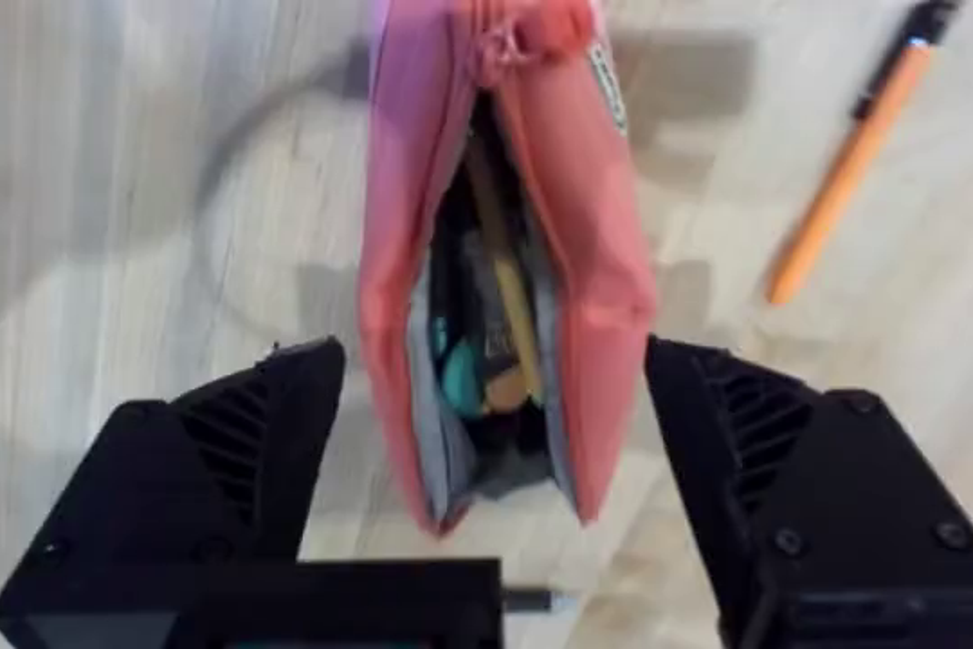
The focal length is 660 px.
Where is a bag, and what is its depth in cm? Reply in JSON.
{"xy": [509, 285], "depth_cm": 25.3}
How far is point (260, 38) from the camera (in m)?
0.254
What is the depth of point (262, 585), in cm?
9.8
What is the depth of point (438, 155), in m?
0.187
